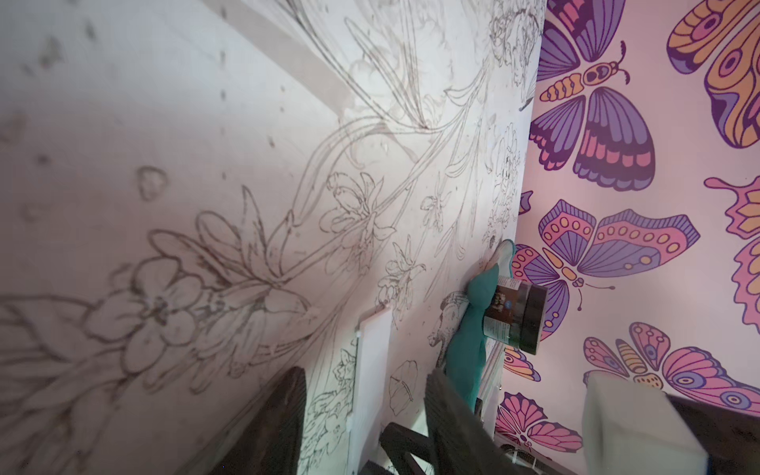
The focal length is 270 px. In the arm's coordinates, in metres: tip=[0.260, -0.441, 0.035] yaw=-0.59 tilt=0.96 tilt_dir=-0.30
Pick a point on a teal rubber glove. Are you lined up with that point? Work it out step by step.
Teal rubber glove: at (465, 352)
Spot straight below the gripper: (324, 359)
Error right in the picture ≈ 0.150 m
Error up in the picture ≈ -0.077 m (measured parallel to the ground, though from here the point appears above the landing spot)
Picture right, in the arm's axes = (cos(yaw), sin(yaw)) = (cos(-0.59), sin(-0.59)) = (0.831, -0.556)
Picture up, in the arm's axes = (-sin(yaw), cos(yaw)) = (0.556, 0.831)
Move = error right · picture right + error up · picture up = 0.150 · (0.831, -0.556) + (-0.077) · (0.556, 0.831) = (0.082, -0.147) m
Goal = tip + move = (0.260, -0.441) + (0.082, -0.147) = (0.342, -0.588) m
Length of the move = √(0.082² + (-0.147)²) = 0.168 m
Lined up (within 0.02 m)? 0.168 ≥ 0.02, so no
